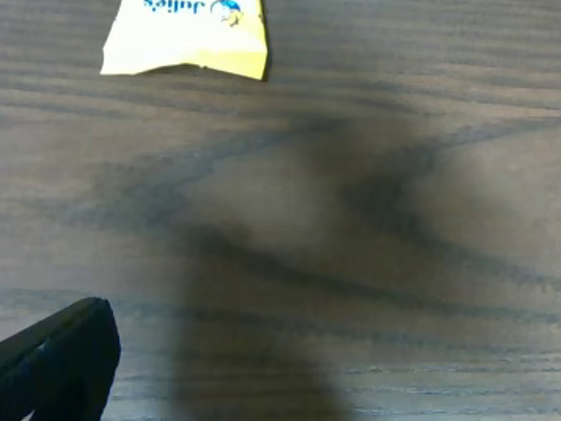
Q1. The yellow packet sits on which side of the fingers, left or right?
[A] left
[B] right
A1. A

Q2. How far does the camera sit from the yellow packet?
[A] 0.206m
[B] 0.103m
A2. A

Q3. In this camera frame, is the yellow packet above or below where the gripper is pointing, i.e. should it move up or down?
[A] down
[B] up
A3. B

